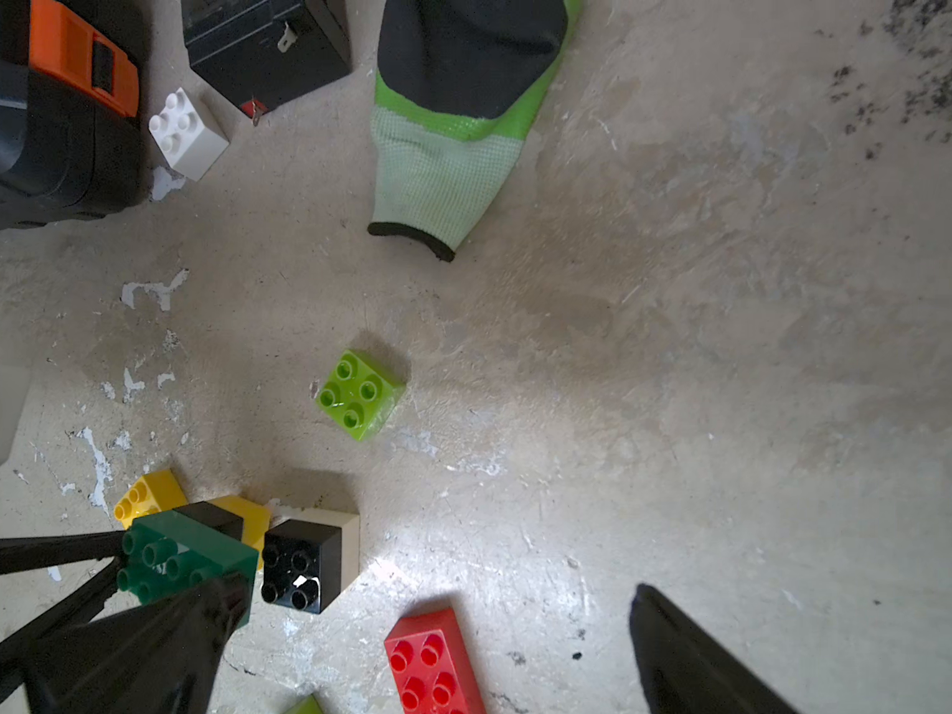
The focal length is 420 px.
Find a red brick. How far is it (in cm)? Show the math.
Location: (436, 680)
Endpoints: (399, 697), (474, 674)
Span in the image = √((474 - 399)² + (697 - 674)²) = 78 px
True span ≈ 3.6 cm
Distance = focal length × true span / span in the image = 420 × 3.6 / 78 = 19.4 cm
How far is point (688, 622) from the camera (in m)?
0.08
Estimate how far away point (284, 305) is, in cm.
24.5
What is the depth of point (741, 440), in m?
0.17
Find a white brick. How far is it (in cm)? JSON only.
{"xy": [187, 132], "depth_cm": 24.4}
